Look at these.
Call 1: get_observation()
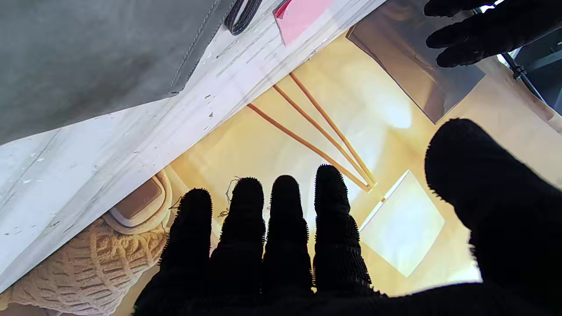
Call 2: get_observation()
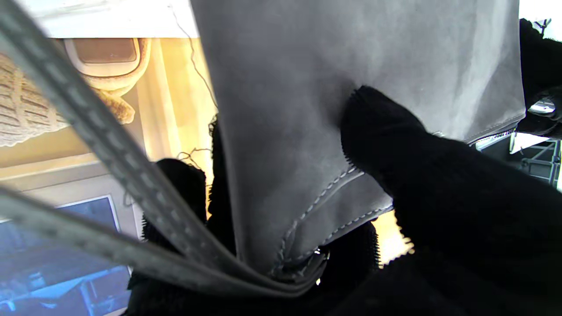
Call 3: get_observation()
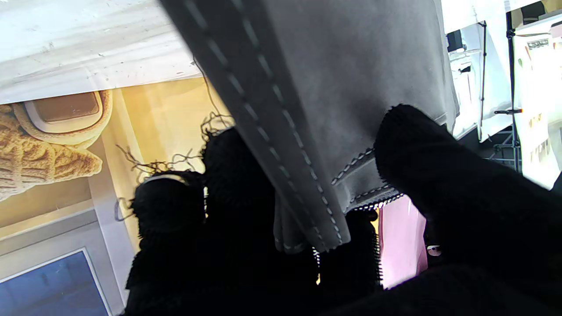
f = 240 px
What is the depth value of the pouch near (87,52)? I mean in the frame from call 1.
132 mm
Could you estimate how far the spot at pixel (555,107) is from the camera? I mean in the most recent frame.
1301 mm
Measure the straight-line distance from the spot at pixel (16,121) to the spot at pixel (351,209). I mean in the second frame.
481 mm
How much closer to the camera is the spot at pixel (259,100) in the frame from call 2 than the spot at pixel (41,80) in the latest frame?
227 mm
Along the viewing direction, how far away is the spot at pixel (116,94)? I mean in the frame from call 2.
401 mm
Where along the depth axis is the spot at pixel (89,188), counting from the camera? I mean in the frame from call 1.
317 mm
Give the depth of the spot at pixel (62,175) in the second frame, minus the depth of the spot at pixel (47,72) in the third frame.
74 mm
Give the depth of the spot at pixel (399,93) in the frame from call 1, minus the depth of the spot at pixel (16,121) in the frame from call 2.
366 mm
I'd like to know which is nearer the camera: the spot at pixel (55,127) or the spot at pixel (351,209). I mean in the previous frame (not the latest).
the spot at pixel (351,209)
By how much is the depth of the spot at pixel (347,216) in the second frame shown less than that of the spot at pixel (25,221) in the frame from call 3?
253 mm
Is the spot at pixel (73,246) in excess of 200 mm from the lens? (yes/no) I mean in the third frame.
yes
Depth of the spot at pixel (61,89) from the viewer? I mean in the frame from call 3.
373 mm
